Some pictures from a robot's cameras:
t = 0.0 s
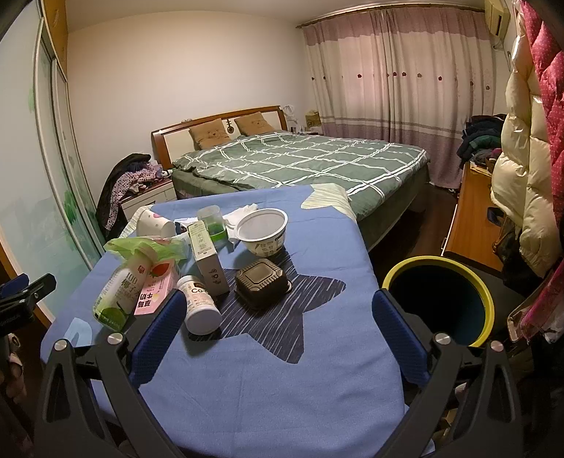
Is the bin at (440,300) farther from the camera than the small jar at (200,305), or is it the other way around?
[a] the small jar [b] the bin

b

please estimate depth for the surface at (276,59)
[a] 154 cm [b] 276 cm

b

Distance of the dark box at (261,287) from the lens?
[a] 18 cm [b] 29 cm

b

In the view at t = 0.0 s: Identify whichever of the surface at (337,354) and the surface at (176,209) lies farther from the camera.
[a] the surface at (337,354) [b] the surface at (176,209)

b

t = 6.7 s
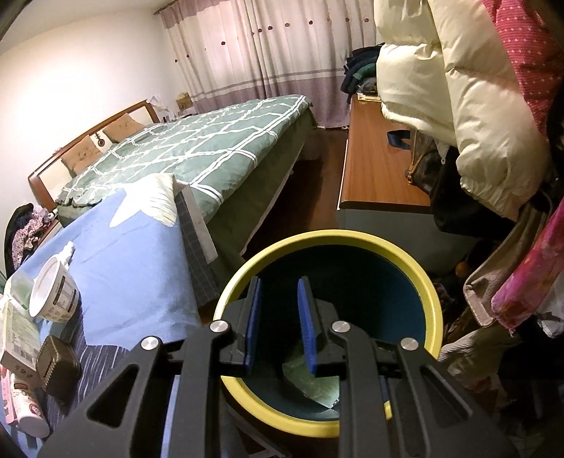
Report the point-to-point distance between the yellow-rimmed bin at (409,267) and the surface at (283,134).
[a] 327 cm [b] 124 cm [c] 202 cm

b

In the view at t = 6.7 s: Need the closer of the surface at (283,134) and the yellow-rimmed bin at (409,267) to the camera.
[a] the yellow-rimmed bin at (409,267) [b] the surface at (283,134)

a

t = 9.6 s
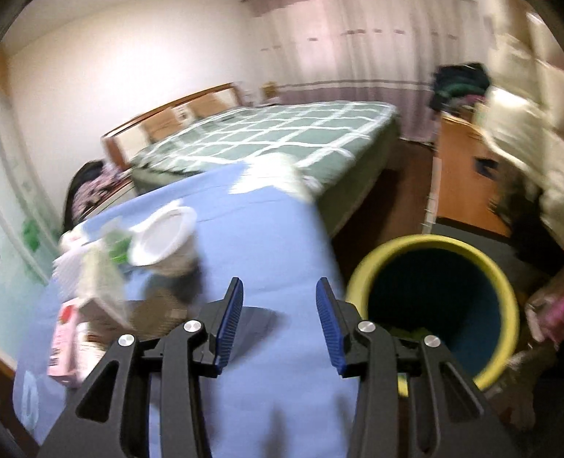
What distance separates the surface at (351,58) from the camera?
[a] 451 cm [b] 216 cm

b

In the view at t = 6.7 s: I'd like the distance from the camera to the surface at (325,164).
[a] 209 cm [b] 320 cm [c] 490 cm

a

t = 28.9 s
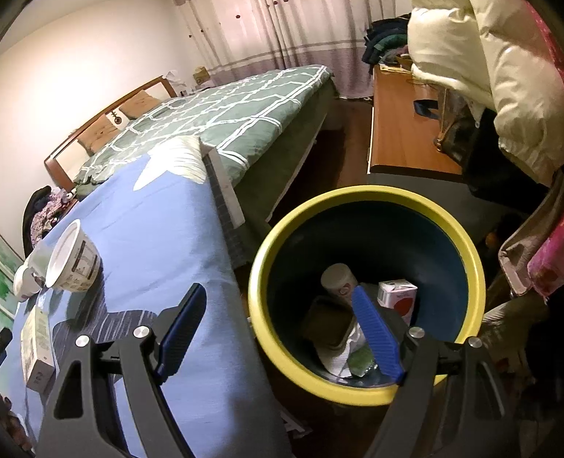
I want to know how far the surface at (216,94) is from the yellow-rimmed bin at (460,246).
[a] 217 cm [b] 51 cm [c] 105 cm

a

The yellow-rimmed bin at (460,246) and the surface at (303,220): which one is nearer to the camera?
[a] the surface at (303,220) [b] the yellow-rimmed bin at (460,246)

b

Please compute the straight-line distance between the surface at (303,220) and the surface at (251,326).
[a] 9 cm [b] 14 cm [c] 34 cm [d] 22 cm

b

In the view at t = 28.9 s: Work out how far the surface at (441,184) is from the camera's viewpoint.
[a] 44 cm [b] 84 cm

a

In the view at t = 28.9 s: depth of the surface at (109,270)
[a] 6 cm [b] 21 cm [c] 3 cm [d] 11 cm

b

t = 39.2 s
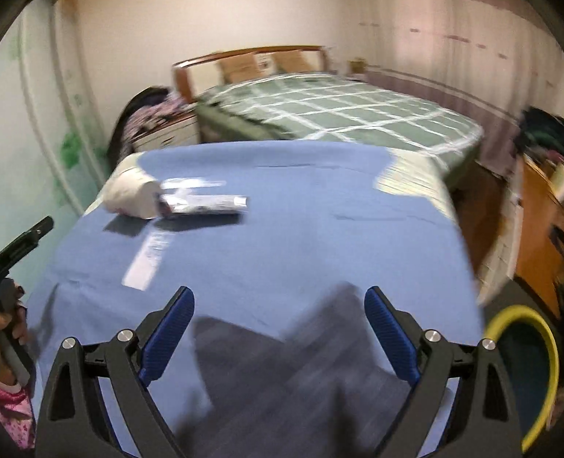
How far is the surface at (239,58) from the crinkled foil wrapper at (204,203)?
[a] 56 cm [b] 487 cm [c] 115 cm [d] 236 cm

d

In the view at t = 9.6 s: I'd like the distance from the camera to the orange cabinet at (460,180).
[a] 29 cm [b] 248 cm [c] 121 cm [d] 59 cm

d

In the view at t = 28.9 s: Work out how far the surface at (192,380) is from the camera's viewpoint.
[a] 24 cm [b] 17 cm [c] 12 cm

c

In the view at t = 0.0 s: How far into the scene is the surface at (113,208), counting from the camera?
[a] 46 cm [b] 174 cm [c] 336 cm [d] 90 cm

b

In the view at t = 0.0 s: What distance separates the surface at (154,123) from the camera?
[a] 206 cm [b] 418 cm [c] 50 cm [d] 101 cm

a

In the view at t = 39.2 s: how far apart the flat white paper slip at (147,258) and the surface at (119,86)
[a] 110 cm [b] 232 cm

b

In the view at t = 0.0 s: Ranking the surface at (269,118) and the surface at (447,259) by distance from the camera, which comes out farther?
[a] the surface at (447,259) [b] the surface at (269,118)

b

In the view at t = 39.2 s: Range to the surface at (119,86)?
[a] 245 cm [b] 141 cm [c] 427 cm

b

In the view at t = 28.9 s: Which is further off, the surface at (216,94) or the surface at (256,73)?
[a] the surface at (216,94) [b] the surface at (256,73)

b

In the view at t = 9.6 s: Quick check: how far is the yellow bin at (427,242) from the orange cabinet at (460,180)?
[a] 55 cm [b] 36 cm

a

